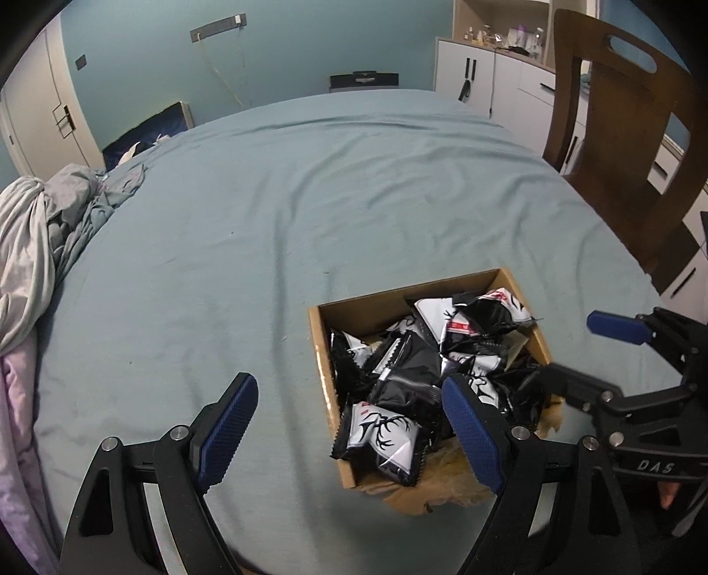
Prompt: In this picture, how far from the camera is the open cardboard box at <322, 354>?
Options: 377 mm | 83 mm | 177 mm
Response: 177 mm

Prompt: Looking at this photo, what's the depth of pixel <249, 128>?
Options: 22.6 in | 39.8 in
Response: 22.6 in

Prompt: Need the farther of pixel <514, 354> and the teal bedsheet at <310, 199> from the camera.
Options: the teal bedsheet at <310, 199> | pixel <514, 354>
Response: the teal bedsheet at <310, 199>

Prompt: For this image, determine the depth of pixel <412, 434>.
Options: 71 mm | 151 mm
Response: 151 mm

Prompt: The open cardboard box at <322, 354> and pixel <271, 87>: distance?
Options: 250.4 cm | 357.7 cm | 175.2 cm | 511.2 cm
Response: 175.2 cm

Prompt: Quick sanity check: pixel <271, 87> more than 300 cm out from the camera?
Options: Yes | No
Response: No

